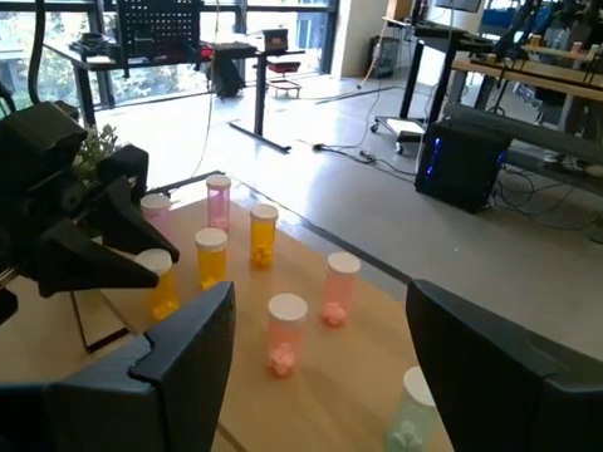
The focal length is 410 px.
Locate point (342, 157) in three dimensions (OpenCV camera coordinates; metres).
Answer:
(0.324, -0.546, 3.277)

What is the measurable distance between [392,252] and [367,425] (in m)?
1.997

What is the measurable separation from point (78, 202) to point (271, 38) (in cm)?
280.0

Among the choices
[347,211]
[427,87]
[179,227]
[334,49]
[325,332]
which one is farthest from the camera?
[334,49]

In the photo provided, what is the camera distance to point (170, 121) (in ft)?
11.660

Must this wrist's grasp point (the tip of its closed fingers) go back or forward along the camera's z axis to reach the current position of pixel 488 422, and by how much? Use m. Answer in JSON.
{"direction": "back", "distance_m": 0.037}

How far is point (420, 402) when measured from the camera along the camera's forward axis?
0.224 meters

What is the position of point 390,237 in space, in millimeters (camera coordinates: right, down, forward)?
(504, 69, 2344)

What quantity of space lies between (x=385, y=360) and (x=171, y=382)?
287 millimetres

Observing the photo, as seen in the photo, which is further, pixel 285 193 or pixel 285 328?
pixel 285 193

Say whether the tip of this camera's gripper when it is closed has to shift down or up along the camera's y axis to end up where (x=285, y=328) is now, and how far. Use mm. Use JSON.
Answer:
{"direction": "down", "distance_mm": 49}

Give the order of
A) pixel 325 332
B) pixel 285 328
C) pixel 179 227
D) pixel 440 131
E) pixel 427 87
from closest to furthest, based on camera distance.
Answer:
1. pixel 285 328
2. pixel 325 332
3. pixel 179 227
4. pixel 440 131
5. pixel 427 87

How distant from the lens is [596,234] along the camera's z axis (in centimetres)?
263.1

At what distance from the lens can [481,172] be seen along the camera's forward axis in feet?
8.729

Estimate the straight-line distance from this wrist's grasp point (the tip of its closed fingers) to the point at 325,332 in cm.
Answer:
24.2

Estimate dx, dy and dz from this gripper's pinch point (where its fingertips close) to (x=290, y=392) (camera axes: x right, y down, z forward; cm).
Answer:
(-1.5, 9.9, 17.8)

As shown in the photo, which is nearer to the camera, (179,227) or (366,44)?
(179,227)

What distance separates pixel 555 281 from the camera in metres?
2.146

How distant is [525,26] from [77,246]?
3215mm

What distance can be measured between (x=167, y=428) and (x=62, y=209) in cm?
27.6

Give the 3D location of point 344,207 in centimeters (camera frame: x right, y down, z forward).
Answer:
(27.3, -11.5, 259.9)

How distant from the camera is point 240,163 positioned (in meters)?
2.980

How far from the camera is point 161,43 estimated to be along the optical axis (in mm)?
2124

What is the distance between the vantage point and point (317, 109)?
4.272m

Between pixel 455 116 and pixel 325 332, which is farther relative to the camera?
pixel 455 116

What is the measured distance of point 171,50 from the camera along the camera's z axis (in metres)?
2.178

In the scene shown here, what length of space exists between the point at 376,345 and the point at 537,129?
2871mm
